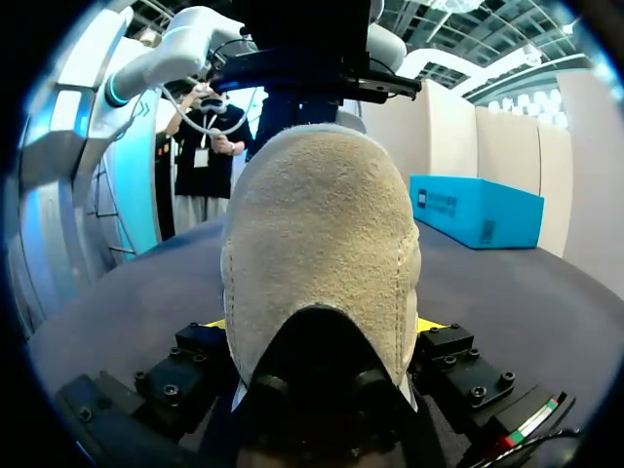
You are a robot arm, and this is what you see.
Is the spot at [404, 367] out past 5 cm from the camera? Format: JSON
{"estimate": true}
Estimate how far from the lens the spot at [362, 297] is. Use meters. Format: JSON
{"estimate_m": 0.063}
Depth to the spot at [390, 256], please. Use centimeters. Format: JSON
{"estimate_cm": 6.7}
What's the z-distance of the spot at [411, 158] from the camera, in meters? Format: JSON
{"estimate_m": 1.543}
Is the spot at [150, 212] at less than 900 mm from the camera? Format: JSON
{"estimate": false}
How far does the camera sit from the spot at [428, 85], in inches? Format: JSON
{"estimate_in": 48.5}
